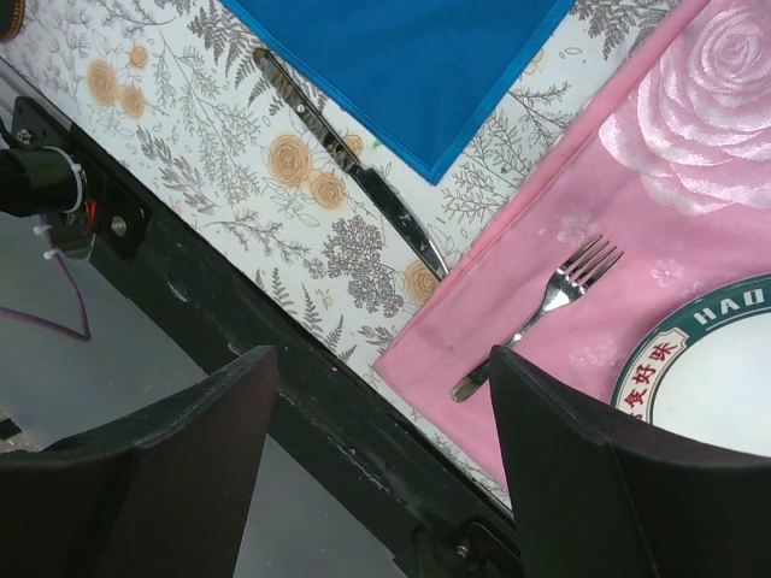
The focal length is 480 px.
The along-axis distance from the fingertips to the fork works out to 12.2 centimeters.
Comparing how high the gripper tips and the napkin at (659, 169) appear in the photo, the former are lower.
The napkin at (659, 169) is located 21.3 centimeters from the end effector's fingertips.
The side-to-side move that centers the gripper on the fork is 12.0 centimeters right.
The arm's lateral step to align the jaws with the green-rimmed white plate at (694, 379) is 19.0 centimeters right.
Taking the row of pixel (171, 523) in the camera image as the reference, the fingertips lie above it.
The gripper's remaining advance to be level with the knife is 20.3 centimeters.
